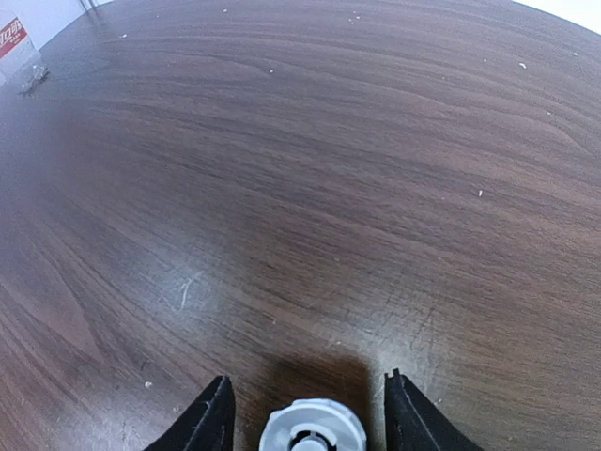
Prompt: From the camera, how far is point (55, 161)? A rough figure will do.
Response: The distance between the lens and point (55, 161) is 19 cm.

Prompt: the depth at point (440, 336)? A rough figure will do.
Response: The photo places point (440, 336) at a depth of 10 cm.

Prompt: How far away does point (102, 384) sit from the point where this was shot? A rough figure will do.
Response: The photo places point (102, 384) at a depth of 11 cm.

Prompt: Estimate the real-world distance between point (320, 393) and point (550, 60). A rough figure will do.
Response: The actual distance between point (320, 393) and point (550, 60) is close to 28 cm.

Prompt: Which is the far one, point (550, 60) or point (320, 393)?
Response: Of point (550, 60) and point (320, 393), the one with the larger depth is point (550, 60).

